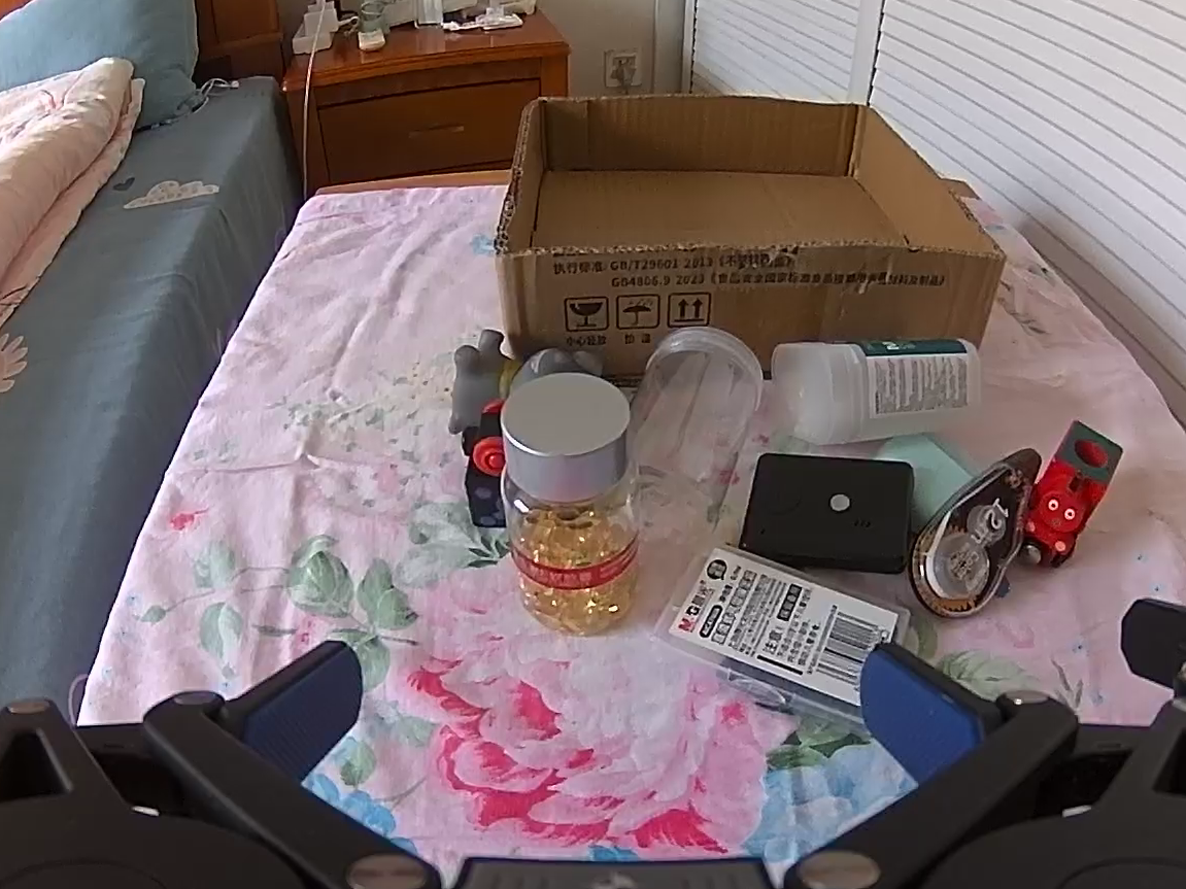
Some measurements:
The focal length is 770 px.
**In this wrist-camera shot, is the matching wooden nightstand at (436, 86) to the right or the left of the teardrop-shaped correction tape dispenser at (977, 548)?**
left

**Toward the matching wooden nightstand at (436, 86) in the image: is the grey rubbery toy animal at (482, 384) moved up or down?**
up

**one word, left or right: which side of the grey rubbery toy animal at (482, 384) is the pale green block at (930, 456) on in the picture?**
right

**To drag the teardrop-shaped correction tape dispenser at (977, 548) across to the matching wooden nightstand at (436, 86), does it go up or down in the image?**
up

**With the grey rubbery toy animal at (482, 384) as the reference, is the printed label at (781, 615) down or up on screen?**
down

**With the wrist camera held in place, toward which side should the printed label at (781, 615) be moved to centre it horizontally in the image?**
left

